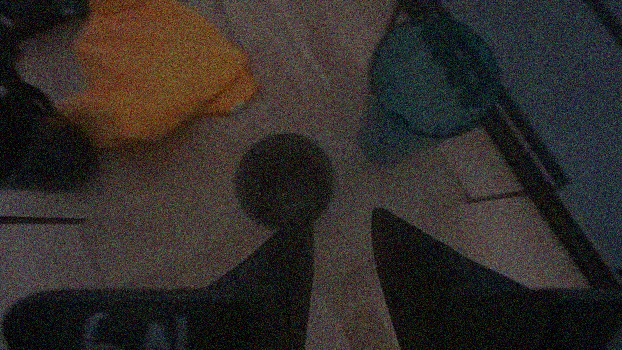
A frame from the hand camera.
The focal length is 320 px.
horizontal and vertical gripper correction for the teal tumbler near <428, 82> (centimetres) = right: 9 and up: 3
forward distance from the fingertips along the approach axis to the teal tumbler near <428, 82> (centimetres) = 20
